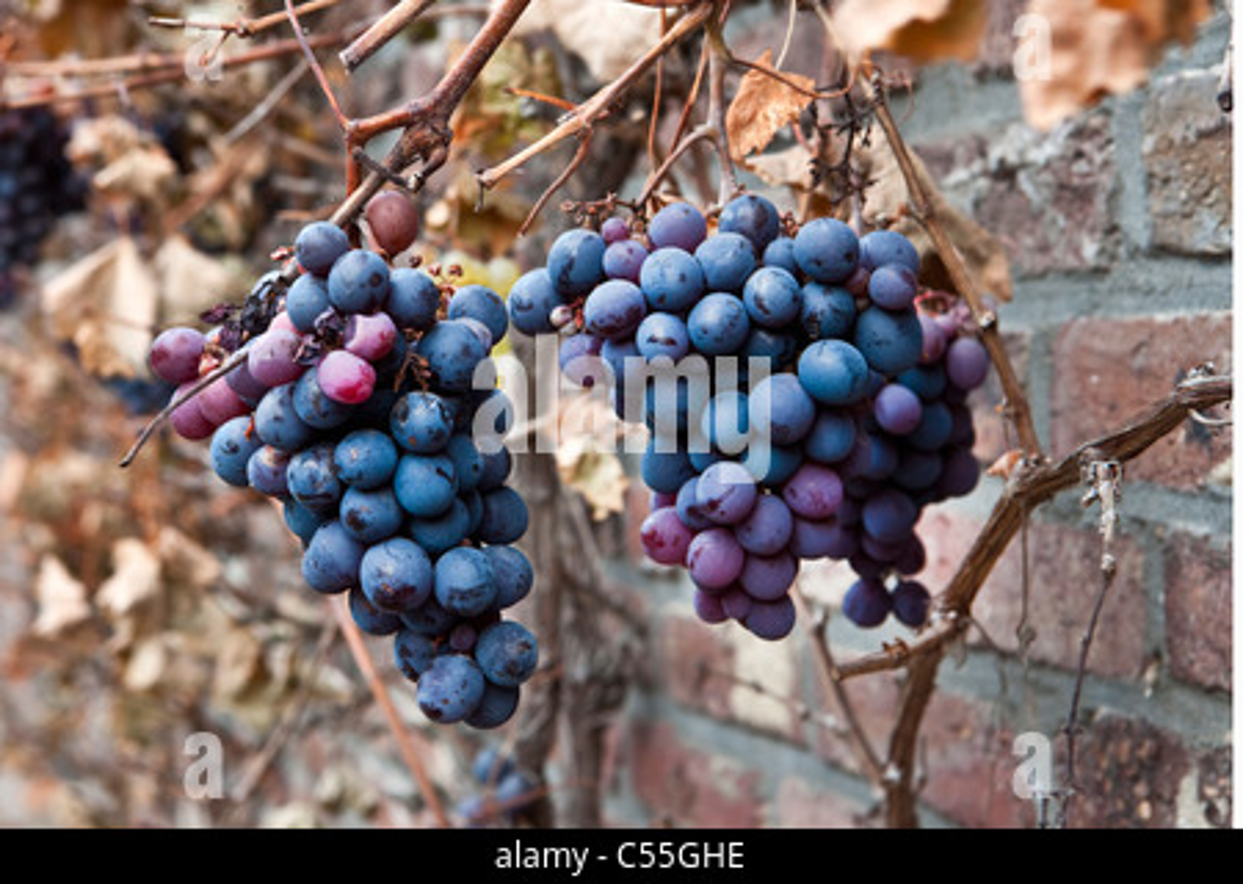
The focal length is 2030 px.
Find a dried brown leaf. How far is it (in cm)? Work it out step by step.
Position in the image: (763, 109)
Opposite edges: (733, 153), (788, 75)
Size in the image = sqrt((788 - 733)**2 + (153 - 75)**2) = 95 px
True size ~ 3.0 cm
Distance from the camera = focal length * true size / size in the image = 2030 * 3.0 / 95 = 64.1 cm
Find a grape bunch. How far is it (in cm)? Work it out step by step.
Position in the image: (377, 457)
Opposite edges: (299, 236), (509, 716)
Size in the image = sqrt((509 - 299)**2 + (716 - 236)**2) = 524 px
True size ~ 14.4 cm
Distance from the camera = focal length * true size / size in the image = 2030 * 14.4 / 524 = 55.8 cm
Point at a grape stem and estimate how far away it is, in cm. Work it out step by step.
Position in the image: (959, 277)
Opposite edges: (874, 78), (1042, 457)
Size in the image = sqrt((1042 - 874)**2 + (457 - 78)**2) = 415 px
True size ~ 12.7 cm
Distance from the camera = focal length * true size / size in the image = 2030 * 12.7 / 415 = 62.1 cm
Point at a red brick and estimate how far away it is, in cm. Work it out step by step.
Position in the image: (1051, 592)
Opposite edges: (921, 534), (1144, 633)
Size in the image = sqrt((1144 - 921)**2 + (633 - 534)**2) = 244 px
True size ~ 9.1 cm
Distance from the camera = focal length * true size / size in the image = 2030 * 9.1 / 244 = 75.7 cm
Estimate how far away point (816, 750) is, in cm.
91.4
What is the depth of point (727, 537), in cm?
57.8
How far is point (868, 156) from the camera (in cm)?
67.9
